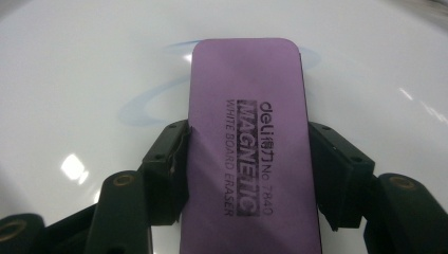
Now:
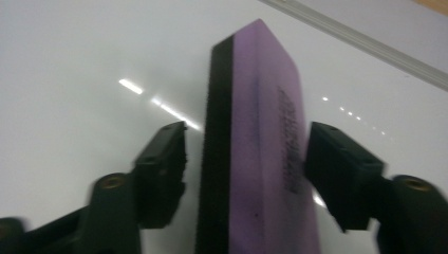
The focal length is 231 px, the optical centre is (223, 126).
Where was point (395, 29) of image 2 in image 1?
out of view
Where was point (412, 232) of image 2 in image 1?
on the gripper
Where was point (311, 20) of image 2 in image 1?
out of view
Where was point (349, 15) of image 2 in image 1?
out of view
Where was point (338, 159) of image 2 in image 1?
on the gripper
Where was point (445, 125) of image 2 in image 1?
out of view
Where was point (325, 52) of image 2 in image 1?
out of view
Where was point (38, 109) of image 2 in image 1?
hidden
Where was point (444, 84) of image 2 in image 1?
out of view
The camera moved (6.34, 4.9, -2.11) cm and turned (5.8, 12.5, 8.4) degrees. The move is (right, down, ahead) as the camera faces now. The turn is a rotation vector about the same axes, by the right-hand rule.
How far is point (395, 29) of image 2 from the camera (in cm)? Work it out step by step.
Same point in image 1: out of view, so can't triangulate
Depth ~ 22.1 cm
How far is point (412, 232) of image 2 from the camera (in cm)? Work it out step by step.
Same point in image 1: it moves with the camera, so can't triangulate
Depth ~ 4.8 cm
